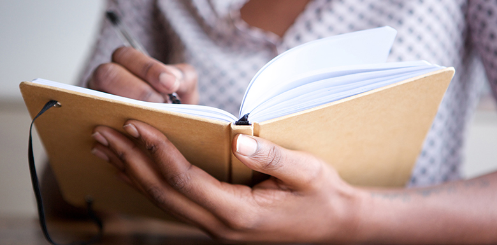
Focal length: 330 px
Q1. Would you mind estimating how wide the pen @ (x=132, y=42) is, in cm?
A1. 1.1

